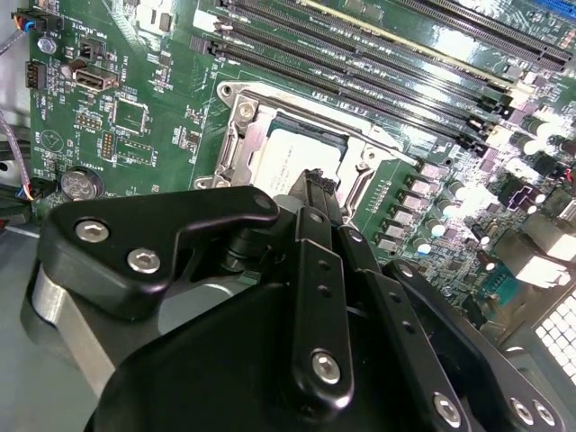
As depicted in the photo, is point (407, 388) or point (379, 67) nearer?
point (407, 388)

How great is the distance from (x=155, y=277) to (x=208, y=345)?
1.7cm

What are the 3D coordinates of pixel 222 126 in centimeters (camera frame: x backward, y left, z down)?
(-18.9, 3.4, -4.6)

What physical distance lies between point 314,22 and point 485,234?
5.99 inches

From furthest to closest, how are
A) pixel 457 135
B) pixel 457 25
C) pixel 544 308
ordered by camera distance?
1. pixel 544 308
2. pixel 457 135
3. pixel 457 25

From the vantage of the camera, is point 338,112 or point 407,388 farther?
point 338,112

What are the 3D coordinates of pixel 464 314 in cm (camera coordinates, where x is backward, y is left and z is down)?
(-24.8, -12.5, 7.1)

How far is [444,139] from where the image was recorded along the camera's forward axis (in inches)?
7.47

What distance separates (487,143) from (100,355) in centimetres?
18.5

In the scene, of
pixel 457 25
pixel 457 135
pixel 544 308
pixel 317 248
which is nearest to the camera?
pixel 317 248

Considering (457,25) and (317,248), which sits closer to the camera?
(317,248)

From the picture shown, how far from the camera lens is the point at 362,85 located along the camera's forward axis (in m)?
0.175

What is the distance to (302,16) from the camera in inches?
6.31

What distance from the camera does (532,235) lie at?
0.206m

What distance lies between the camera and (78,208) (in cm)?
7.7

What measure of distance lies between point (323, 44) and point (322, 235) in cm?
10.0

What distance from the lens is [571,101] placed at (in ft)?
0.592

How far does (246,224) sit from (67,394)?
0.121m

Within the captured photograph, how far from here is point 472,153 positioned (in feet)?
0.638

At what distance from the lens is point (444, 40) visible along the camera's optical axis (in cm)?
16.6

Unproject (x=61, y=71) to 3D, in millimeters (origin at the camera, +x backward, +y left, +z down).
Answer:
(-177, 113, -71)

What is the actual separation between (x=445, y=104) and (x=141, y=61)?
0.153 m

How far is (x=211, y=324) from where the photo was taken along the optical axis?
0.236ft
